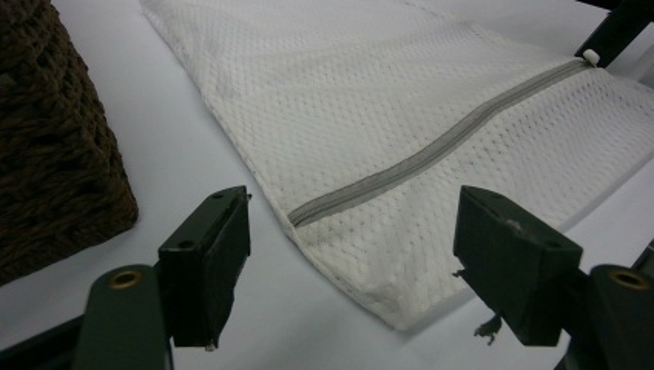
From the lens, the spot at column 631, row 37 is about 10 in away.
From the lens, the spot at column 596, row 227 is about 7 in away.
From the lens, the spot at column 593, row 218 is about 7 in away.
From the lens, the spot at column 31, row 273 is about 5 in away.
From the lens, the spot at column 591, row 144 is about 9 in away.
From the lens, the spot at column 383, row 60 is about 10 in away.
